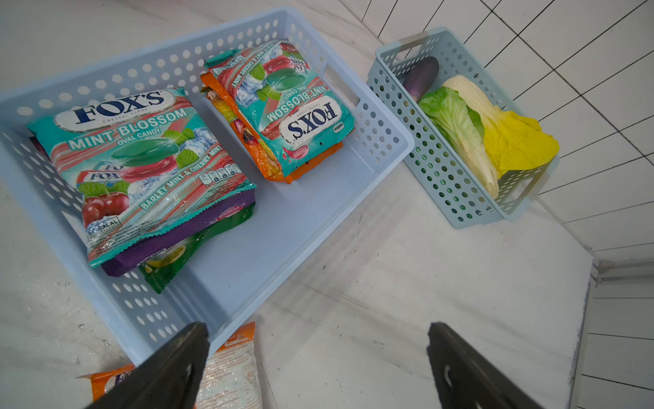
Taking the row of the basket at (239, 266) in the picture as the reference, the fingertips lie below it.
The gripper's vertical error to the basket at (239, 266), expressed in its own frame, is 89 millimetres down.
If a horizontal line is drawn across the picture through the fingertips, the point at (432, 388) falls below it.
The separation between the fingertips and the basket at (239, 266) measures 192 millimetres.
